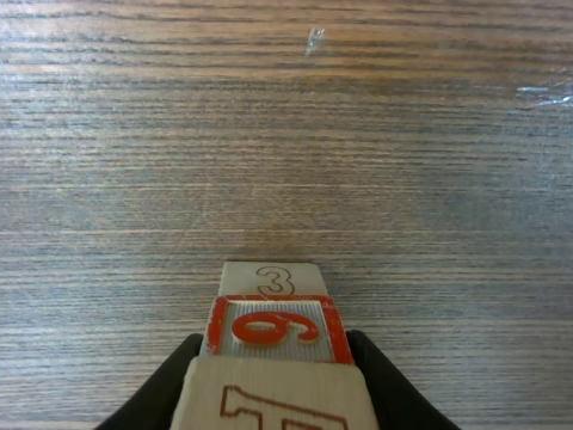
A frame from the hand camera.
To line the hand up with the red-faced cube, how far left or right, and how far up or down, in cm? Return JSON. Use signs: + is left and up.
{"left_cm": -0.1, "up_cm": 1.5}
